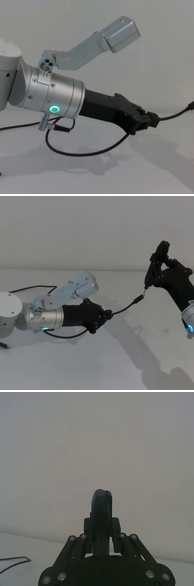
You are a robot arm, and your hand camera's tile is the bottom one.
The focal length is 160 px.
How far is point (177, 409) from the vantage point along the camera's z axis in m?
0.384

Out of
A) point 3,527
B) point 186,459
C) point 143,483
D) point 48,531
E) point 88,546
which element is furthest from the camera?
point 3,527

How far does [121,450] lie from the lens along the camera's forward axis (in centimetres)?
44.8

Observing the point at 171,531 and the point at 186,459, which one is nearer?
the point at 186,459

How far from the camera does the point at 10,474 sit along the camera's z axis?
22.72 inches

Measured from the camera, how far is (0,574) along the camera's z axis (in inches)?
17.05

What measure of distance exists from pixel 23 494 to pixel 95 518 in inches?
20.22

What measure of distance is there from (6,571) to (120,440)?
1.609ft

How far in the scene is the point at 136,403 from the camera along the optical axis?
403mm

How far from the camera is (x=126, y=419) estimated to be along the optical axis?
42.0cm

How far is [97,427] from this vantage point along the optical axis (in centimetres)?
44.7

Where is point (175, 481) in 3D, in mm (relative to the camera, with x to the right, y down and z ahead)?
(215, -20, 434)

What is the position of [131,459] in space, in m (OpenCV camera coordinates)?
(0.096, -0.085, 0.448)

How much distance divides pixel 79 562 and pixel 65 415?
0.446 m

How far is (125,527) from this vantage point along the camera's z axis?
0.514 m

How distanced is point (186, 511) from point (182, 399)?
292 millimetres

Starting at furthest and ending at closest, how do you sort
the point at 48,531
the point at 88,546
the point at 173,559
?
the point at 48,531, the point at 173,559, the point at 88,546

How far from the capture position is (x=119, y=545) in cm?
14.7

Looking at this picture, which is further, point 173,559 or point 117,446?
point 173,559

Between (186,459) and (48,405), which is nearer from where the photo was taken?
(186,459)

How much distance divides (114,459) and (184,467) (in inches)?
7.37

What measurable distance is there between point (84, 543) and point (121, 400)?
39.3 cm

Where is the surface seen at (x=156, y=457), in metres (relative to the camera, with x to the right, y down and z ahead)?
(0.160, -0.085, 0.429)
